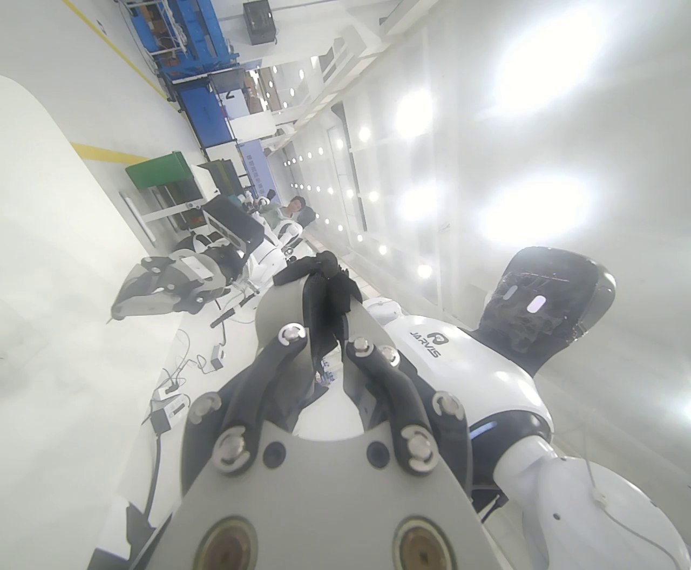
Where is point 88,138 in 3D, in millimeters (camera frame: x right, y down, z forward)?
(-1930, -1148, 1908)

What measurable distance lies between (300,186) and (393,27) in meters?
6.231

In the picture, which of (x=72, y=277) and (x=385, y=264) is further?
(x=385, y=264)

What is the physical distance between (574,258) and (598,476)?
0.355m

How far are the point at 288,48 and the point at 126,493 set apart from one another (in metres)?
8.704

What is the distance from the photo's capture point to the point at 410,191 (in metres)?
8.560

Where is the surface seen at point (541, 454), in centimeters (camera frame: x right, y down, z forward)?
(28.0, 23.0, 32.3)

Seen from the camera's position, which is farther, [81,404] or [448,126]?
[448,126]

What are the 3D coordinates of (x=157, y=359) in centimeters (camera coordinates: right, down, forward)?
(-41.2, 17.9, 56.7)

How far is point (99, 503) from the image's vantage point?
32.7 centimetres

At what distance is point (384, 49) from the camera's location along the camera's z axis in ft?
23.917

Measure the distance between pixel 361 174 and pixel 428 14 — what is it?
5103 millimetres

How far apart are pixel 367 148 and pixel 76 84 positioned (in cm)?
947.8

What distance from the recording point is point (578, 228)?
4.750 m

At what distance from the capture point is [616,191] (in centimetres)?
413.4

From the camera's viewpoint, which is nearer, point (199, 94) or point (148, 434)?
point (148, 434)

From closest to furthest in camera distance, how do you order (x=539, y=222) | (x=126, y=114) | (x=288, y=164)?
(x=126, y=114) → (x=539, y=222) → (x=288, y=164)

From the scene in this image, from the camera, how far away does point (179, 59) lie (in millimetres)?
5022

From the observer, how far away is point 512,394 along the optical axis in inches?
14.52

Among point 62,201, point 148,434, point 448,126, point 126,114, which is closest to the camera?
point 62,201

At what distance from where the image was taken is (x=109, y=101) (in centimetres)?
252.9

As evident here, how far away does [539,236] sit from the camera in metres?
5.399

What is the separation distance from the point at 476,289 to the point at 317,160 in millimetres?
8465
